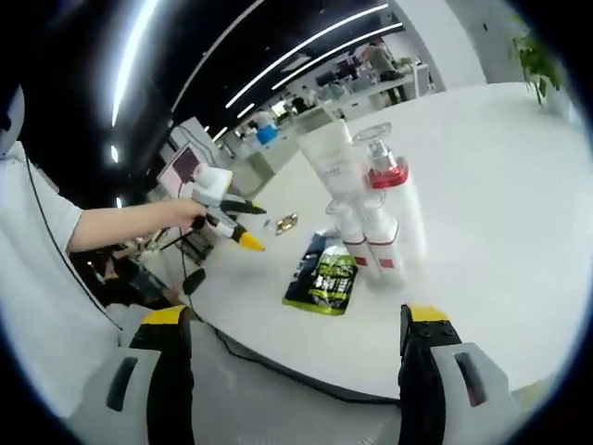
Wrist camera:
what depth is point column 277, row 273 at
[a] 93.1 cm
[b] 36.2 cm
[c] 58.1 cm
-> b
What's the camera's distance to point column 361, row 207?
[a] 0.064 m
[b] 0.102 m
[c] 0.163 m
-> c
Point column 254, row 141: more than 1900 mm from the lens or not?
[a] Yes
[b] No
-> a
